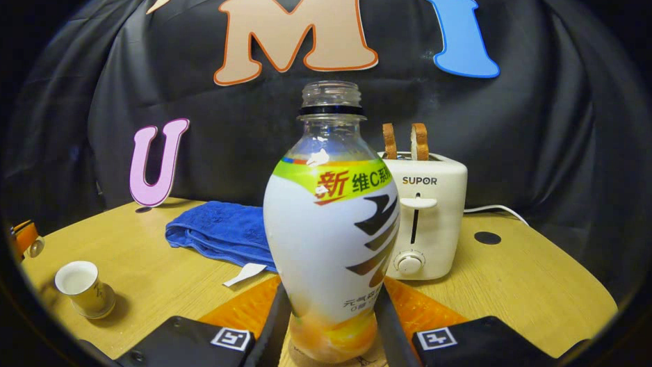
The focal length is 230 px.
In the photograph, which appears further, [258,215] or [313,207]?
[258,215]

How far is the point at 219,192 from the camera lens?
0.57 m

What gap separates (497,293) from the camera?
17.0 cm

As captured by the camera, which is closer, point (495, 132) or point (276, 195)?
point (276, 195)

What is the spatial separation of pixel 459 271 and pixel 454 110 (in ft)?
1.15

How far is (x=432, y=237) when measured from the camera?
0.21 m

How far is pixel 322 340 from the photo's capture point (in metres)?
0.10

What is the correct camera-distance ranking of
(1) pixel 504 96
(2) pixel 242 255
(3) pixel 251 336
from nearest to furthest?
(3) pixel 251 336 < (2) pixel 242 255 < (1) pixel 504 96

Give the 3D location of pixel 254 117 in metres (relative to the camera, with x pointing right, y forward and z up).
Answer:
(-0.170, 0.482, 0.174)

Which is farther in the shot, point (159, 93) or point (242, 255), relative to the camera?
point (159, 93)

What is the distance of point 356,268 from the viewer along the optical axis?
7.8cm

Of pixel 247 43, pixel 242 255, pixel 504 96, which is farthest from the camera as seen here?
pixel 247 43

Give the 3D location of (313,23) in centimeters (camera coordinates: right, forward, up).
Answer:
(-3.3, 38.7, 41.4)

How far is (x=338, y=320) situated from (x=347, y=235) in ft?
0.19

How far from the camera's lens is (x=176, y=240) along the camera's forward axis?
308 mm

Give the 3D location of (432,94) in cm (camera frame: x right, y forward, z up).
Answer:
(21.8, 39.0, 20.8)

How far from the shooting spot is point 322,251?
0.247 feet

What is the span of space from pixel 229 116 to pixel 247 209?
27.2 centimetres

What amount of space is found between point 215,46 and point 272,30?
0.567 ft

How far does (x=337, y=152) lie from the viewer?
0.08m

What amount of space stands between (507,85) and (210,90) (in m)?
0.72

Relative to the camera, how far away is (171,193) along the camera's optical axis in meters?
0.62

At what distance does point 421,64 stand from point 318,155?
44.9 cm
